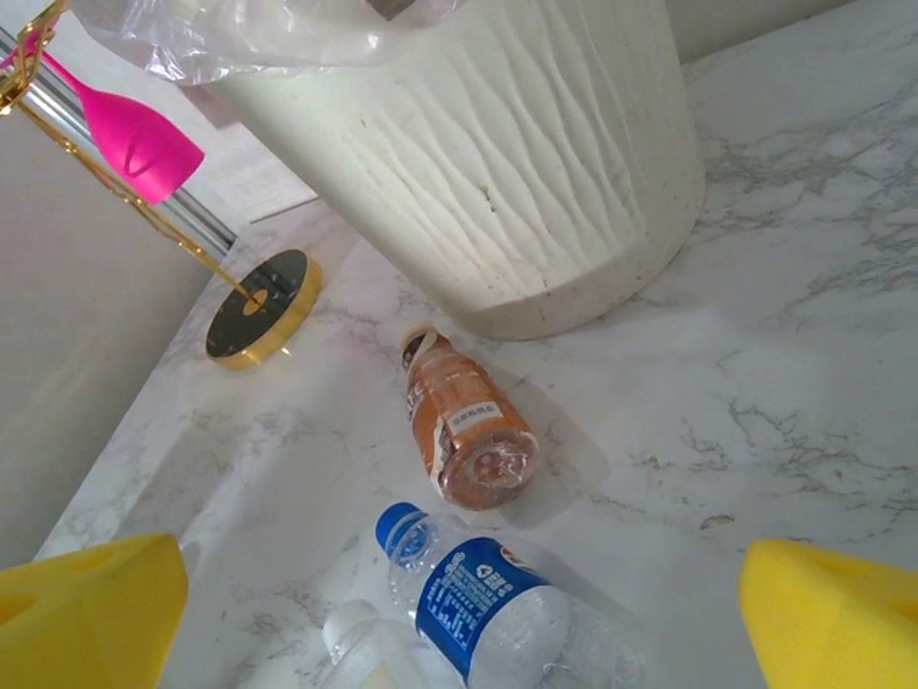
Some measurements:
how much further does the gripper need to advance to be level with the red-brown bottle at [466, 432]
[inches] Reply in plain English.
Along the gripper's pointing direction, the red-brown bottle at [466, 432] lies ahead of the fingertips by 6.7 inches.
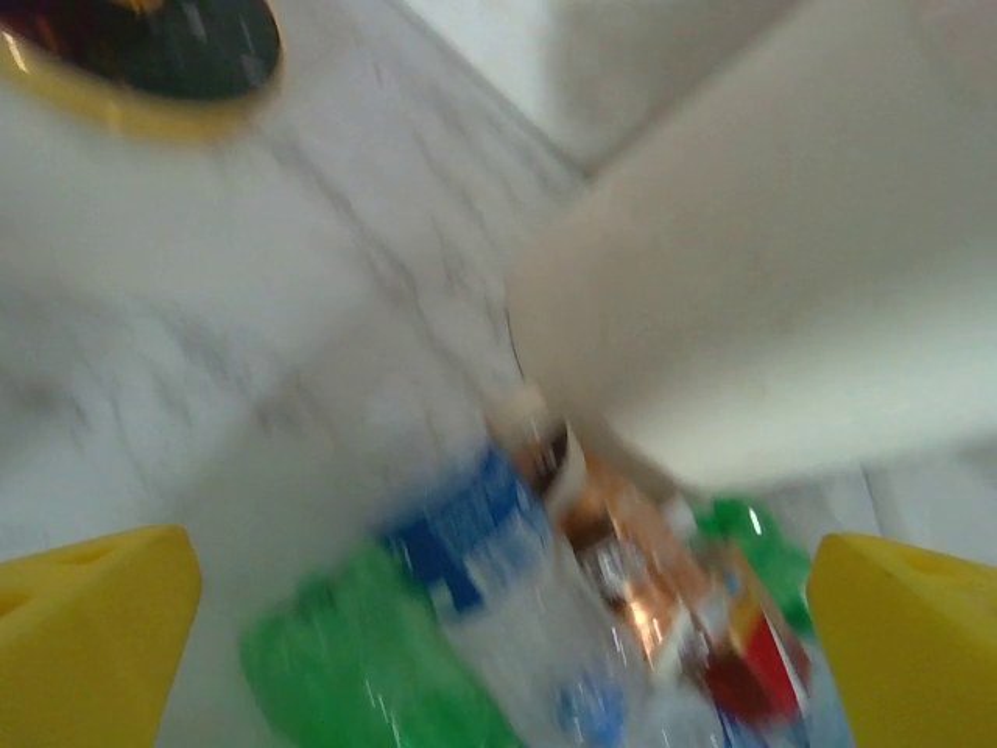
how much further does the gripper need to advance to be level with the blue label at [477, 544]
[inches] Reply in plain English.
Along the gripper's pointing direction, the blue label at [477, 544] lies ahead of the fingertips by 3.7 inches.
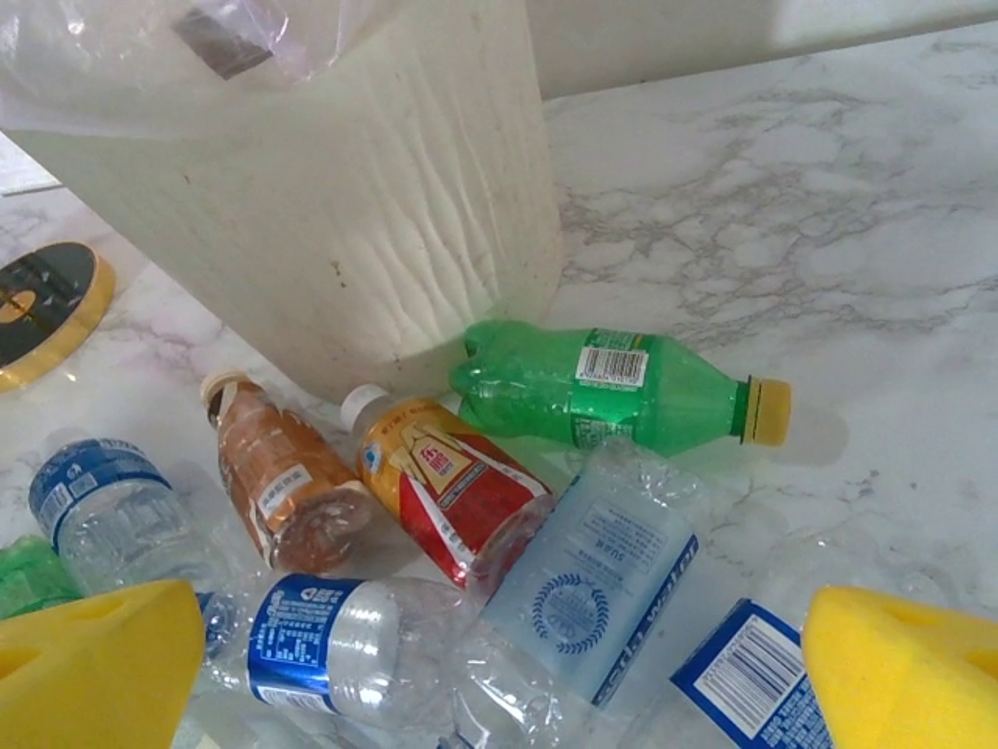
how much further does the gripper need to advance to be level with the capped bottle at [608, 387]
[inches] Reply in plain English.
Along the gripper's pointing direction, the capped bottle at [608, 387] lies ahead of the fingertips by 7.1 inches.
